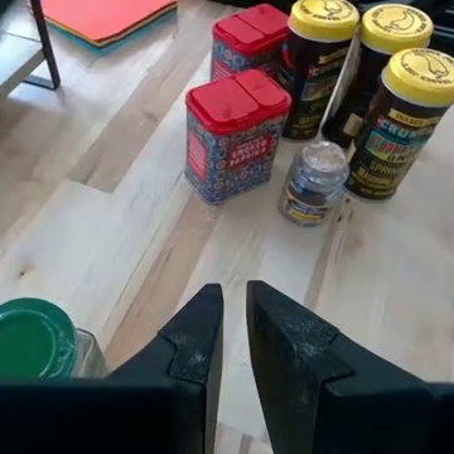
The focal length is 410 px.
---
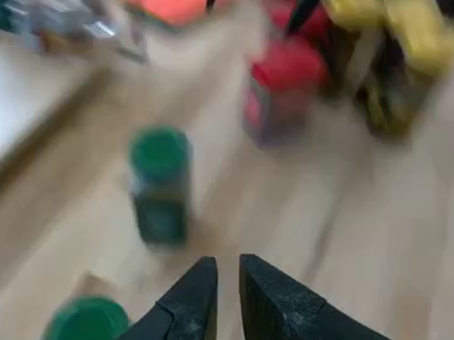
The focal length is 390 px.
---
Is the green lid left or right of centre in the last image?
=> left
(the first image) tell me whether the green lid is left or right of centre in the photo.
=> left
